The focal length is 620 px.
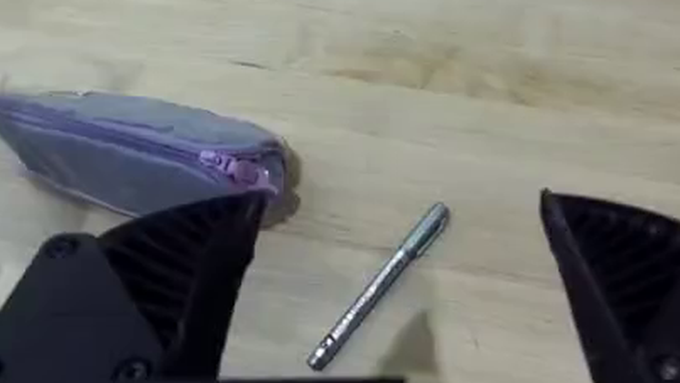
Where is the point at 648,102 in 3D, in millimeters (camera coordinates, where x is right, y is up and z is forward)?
(234, 67, 445)

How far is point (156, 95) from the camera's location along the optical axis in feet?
1.729

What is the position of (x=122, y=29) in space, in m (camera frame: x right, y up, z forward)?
(-0.192, 0.144, 0.559)

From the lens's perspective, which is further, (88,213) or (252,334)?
(88,213)

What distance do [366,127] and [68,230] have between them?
24.3 cm

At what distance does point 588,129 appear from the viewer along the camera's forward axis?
1.467ft

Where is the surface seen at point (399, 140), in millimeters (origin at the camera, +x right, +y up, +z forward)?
(46, 39, 473)

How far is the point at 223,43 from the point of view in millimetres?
534

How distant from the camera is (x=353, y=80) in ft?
1.636

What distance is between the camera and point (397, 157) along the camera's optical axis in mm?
468

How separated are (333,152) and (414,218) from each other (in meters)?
0.083

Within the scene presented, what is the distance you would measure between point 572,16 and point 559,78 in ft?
0.198

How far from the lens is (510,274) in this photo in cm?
42.4

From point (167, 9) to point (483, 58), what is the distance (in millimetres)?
284

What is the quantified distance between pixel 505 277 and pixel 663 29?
0.785 feet

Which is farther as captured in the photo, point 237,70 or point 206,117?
point 237,70

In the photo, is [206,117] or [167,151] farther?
[206,117]

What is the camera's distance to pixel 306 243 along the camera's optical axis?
0.459 m

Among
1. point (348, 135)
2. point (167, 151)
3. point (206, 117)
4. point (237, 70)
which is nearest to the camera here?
point (167, 151)

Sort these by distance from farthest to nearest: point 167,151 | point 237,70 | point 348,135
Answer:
point 237,70 → point 348,135 → point 167,151

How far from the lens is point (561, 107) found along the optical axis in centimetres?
45.7

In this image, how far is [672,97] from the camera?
0.443 metres

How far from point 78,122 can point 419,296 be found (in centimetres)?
25.2
